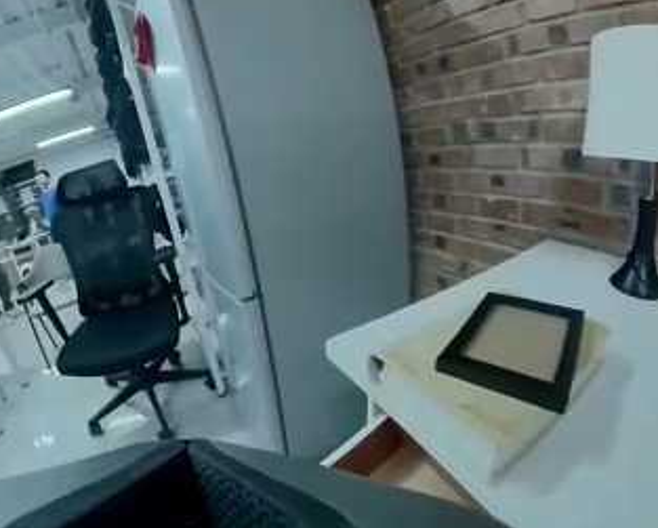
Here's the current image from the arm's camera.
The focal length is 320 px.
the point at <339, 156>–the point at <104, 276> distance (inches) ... 45.8
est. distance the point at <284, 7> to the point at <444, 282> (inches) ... 33.7
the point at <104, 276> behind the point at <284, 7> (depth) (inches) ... 22.0
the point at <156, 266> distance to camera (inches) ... 51.8
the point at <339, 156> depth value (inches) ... 31.8
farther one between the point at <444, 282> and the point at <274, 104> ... point at <444, 282>
